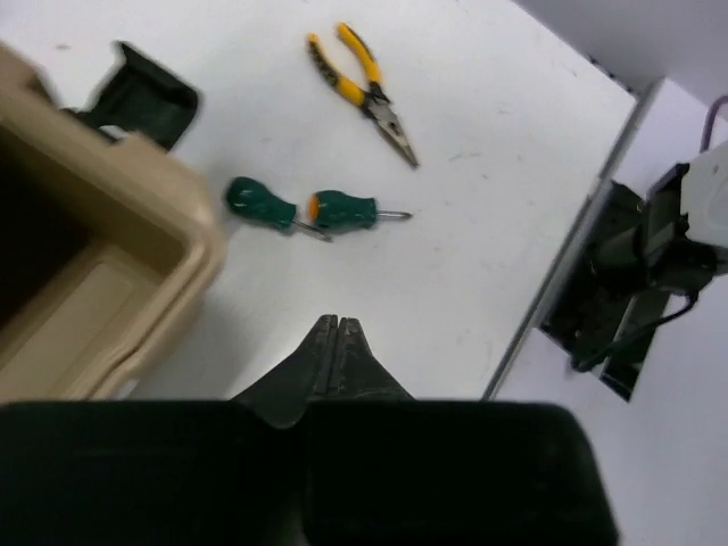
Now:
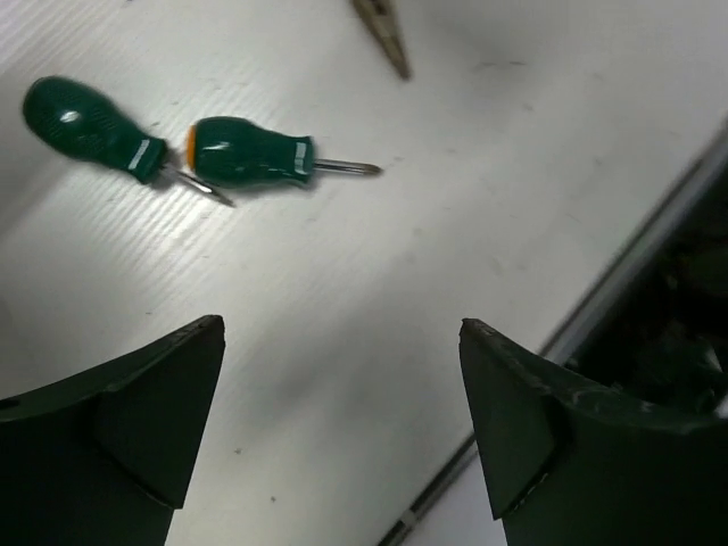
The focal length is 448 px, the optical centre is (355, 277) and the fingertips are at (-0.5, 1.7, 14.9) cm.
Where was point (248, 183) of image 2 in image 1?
[343, 224]
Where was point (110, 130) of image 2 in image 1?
[270, 201]
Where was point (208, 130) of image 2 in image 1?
[322, 195]
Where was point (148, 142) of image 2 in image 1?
[288, 206]
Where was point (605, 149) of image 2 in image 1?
[533, 195]
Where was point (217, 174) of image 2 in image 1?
[328, 219]
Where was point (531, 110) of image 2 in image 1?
[487, 179]
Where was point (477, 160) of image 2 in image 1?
[463, 207]
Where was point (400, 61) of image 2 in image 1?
[412, 158]
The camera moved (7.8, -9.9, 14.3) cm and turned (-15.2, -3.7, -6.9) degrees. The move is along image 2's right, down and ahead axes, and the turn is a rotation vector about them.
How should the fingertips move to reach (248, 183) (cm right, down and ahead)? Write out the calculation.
In image 1: (343, 224)
Lens distortion: small
With the camera's turn undone = (343, 224) rotated by (15.2, 3.7, 6.9) degrees = (387, 97)
Parallax in x = 387 − 248 = 139 px
Pixels from centre = 387 − 355 = 32 px
Depth = (focal length × move right − pixels from centre × move ahead) ÷ parallax = (448 × 7.8 − 32 × 14.3) ÷ 139 = (3494.4 − 457.6) ÷ 139 = 3036.8 ÷ 139 = 21.8 cm
Right of the camera = (x − centre x) × depth ÷ focal length = (248 − 355) × 21.8 ÷ 448 = -5.2 cm
Down from the camera = (y − centre y) × depth ÷ focal length = (183 − 277) × 21.8 ÷ 448 = -4.6 cm
Offset = (right, down, depth) − fingertips = (-5.2, -4.6, 21.8) − (-0.5, 1.7, 14.9) = (-4.7, -6.3, 6.9) cm
Would closing now pinch that exact spot? no
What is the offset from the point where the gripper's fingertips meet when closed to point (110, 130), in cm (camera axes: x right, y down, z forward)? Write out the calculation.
In image 1: (270, 201)
Lens distortion: small
With the camera's turn undone = (270, 201) rotated by (15.2, 3.7, 6.9) degrees = (312, 62)
Parallax in x = 312 − 110 = 202 px
Pixels from centre = 312 − 355 = -43 px
Depth = (focal length × move right − pixels from centre × move ahead) ÷ parallax = (448 × 7.8 − (-43) × 14.3) ÷ 202 = (3494.4 − (-614.9)) ÷ 202 = 4109.3 ÷ 202 = 20.3 cm
Right of the camera = (x − centre x) × depth ÷ focal length = (110 − 355) × 20.3 ÷ 448 = -11.1 cm
Down from the camera = (y − centre y) × depth ÷ focal length = (130 − 277) × 20.3 ÷ 448 = -6.7 cm
Offset = (right, down, depth) − fingertips = (-11.1, -6.7, 20.3) − (-0.5, 1.7, 14.9) = (-10.6, -8.4, 5.4) cm
Would closing now pinch that exact spot? no
